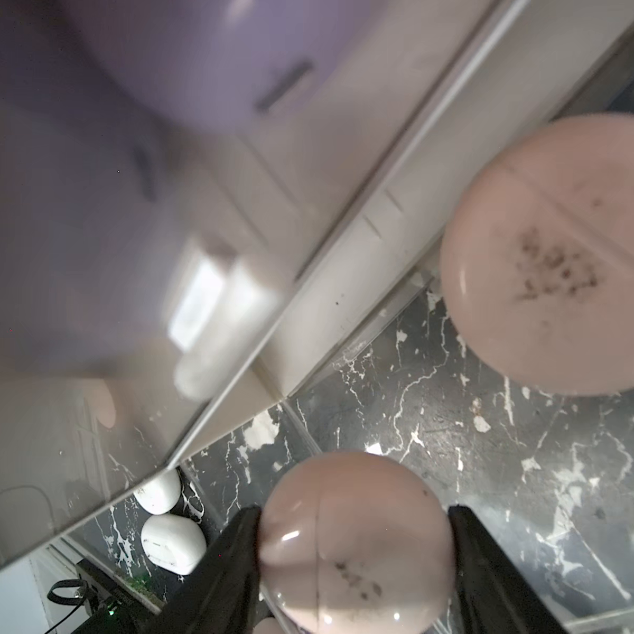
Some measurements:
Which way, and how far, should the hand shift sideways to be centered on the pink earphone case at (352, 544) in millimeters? 1 mm to the left
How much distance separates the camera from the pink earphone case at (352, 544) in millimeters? 75 mm
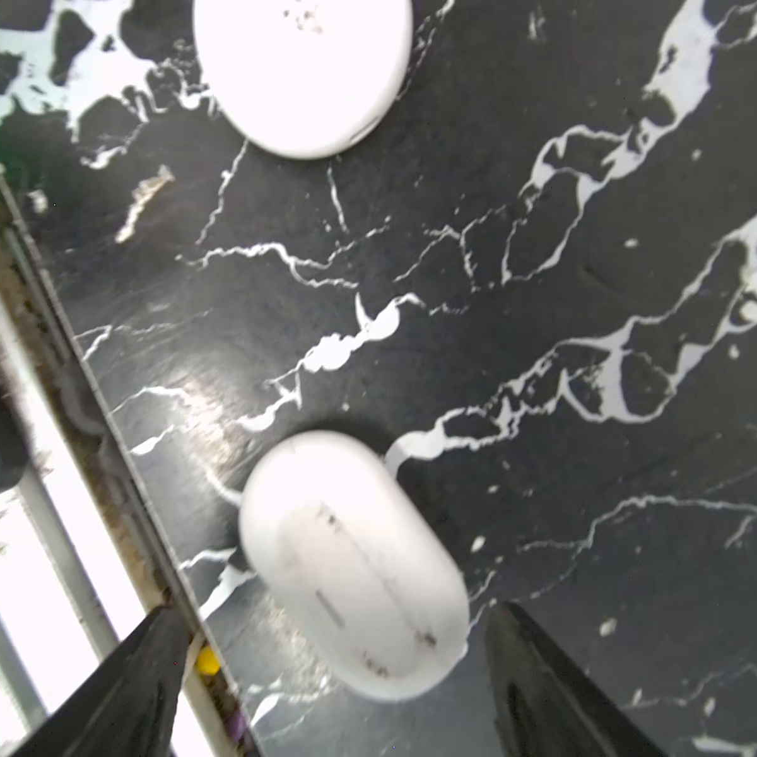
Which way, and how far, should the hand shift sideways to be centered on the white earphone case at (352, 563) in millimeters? 3 mm to the right
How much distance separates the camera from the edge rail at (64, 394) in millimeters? 119 mm
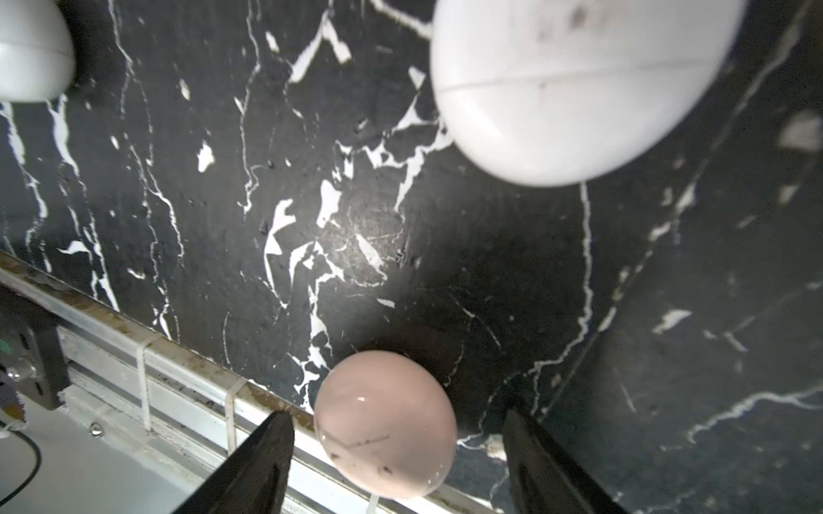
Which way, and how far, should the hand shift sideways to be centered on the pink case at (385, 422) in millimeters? 5 mm to the left
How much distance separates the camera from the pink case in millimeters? 87 mm
